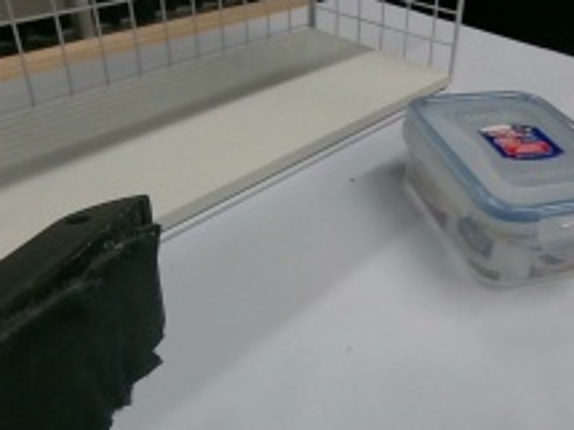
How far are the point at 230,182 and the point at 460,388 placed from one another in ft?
0.55

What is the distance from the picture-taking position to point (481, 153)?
0.28 meters

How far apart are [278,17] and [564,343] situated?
0.45 m

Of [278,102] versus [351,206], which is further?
[278,102]

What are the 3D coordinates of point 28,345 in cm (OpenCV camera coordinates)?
(-2.7, 1.4, 6.7)

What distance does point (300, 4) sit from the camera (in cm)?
63.0

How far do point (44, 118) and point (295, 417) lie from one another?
0.27 metres

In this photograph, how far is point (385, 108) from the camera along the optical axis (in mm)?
410

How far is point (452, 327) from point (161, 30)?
40.8 centimetres

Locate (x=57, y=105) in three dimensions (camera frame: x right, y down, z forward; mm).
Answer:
(-146, -71, 405)

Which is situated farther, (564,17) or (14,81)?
(564,17)

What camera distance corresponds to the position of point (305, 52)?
496 millimetres

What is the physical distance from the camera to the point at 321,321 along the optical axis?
0.26 meters

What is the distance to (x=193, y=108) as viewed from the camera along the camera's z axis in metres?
0.40

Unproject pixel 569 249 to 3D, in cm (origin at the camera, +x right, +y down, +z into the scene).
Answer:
(13.7, 1.7, 26.3)

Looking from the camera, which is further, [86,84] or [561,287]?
[86,84]

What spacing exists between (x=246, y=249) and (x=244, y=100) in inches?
5.94

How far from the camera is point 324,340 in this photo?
24.8cm

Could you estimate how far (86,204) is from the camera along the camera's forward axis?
1.020ft

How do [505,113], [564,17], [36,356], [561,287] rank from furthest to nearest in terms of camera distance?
[564,17] > [505,113] > [561,287] > [36,356]

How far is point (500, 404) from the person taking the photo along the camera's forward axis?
0.22 metres

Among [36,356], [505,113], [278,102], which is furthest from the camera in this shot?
[278,102]

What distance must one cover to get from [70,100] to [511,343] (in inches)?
12.60
